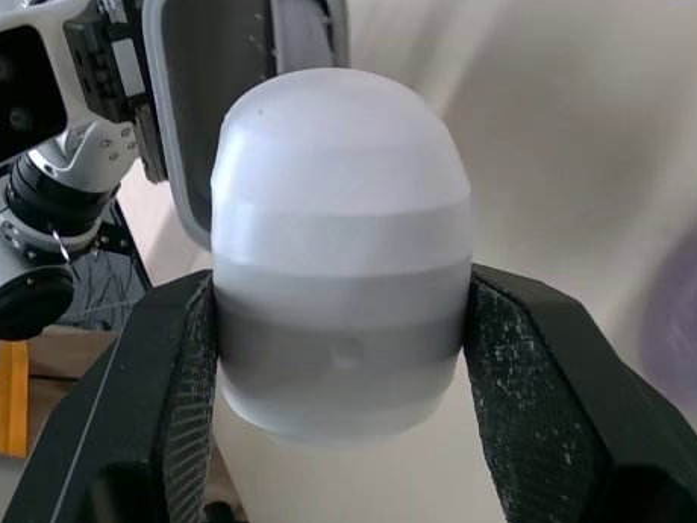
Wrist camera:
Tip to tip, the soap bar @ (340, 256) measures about 6 cm.
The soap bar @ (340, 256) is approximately 4 cm in width.
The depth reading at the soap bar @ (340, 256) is 8 cm.
